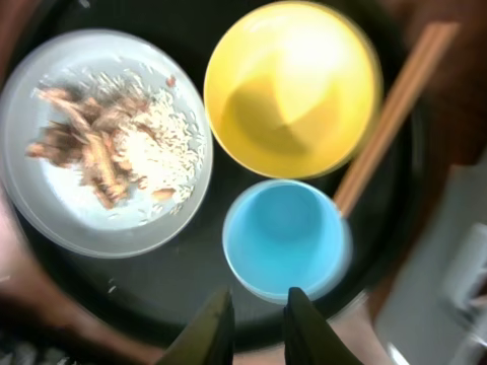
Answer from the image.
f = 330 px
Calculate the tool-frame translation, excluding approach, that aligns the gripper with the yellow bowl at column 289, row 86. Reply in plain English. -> Roughly 2.6 cm right and 2.9 cm up.
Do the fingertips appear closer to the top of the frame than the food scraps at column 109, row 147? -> No.
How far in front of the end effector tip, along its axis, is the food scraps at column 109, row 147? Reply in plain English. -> 19.0 cm from the fingertips.
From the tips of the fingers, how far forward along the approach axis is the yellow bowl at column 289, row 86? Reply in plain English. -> About 21.1 cm, forward only.
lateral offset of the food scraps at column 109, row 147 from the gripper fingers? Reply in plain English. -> That's 12.5 cm left.
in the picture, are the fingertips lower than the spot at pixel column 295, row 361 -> No.
